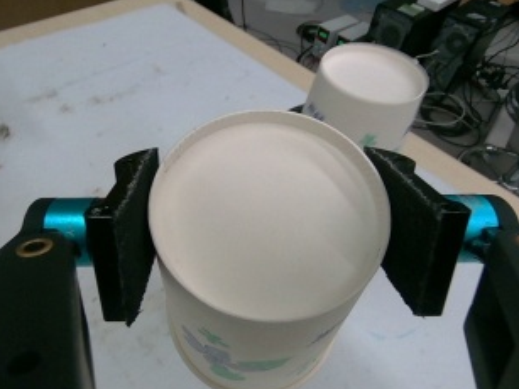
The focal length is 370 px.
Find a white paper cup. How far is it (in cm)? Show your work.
Position in the image: (369, 87)
Edges: (316, 72), (414, 112)
Size in the image = sqrt((414 - 316)^2 + (112 - 72)^2) = 106 px
Real size ≈ 5.2 cm
Distance from the camera = focal length * real size / size in the image = 370 * 5.2 / 106 = 18.2 cm
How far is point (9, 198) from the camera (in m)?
0.348
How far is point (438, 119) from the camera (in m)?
1.541
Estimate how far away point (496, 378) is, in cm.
6.6
